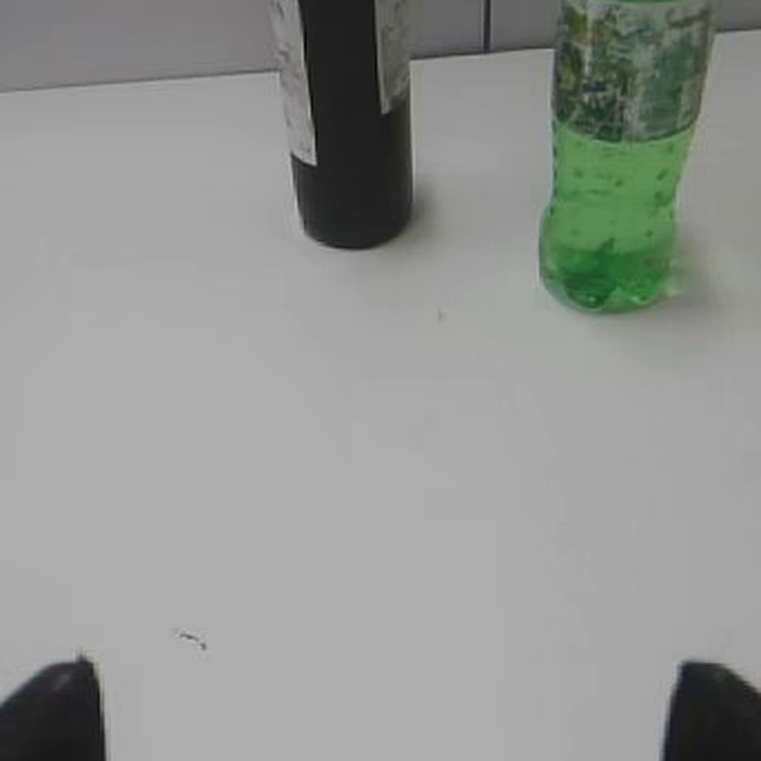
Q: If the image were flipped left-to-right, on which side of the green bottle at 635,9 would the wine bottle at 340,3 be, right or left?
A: right
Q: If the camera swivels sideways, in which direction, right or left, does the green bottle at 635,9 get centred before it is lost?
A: right
